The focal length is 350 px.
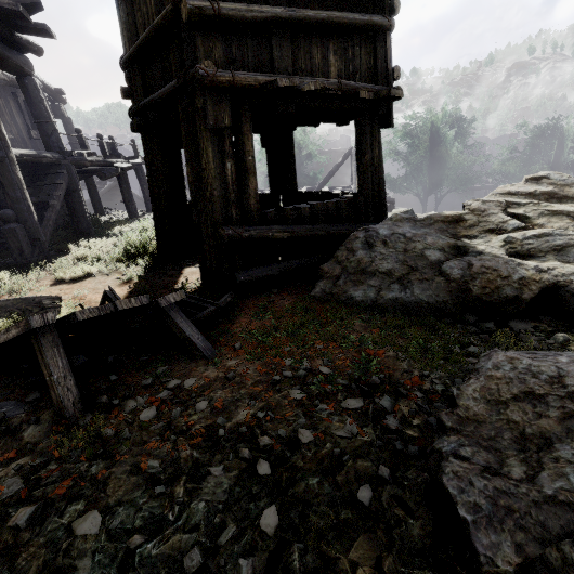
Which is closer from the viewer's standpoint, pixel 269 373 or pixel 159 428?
pixel 159 428

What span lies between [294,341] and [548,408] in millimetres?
2320

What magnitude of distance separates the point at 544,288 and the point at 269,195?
22.2 ft

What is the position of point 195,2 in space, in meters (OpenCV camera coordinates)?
(-1.06, -3.30, 4.08)

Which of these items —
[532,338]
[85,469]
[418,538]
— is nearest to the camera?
[418,538]

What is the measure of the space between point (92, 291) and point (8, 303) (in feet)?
4.41

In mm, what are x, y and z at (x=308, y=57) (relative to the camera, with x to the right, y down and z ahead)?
(330, -3483, 5290)

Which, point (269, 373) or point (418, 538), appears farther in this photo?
point (269, 373)

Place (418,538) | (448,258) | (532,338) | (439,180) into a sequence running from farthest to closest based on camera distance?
(439,180) → (448,258) → (532,338) → (418,538)

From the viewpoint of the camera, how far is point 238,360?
350 centimetres

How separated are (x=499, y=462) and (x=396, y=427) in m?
0.91

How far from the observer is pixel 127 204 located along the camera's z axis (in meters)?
14.7

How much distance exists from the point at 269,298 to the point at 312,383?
2.22 metres

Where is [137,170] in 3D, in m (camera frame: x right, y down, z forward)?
(-6.89, -5.37, 16.25)

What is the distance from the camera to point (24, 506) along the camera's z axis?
2234 millimetres

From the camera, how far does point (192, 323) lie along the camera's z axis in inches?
156

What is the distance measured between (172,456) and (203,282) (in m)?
3.46

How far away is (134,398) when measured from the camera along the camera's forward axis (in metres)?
3.06

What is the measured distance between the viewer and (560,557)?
4.00 ft

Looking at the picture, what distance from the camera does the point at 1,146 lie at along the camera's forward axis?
24.0 feet

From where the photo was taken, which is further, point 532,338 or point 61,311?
point 61,311

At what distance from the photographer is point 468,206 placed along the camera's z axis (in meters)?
5.10

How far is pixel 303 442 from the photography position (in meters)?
2.32
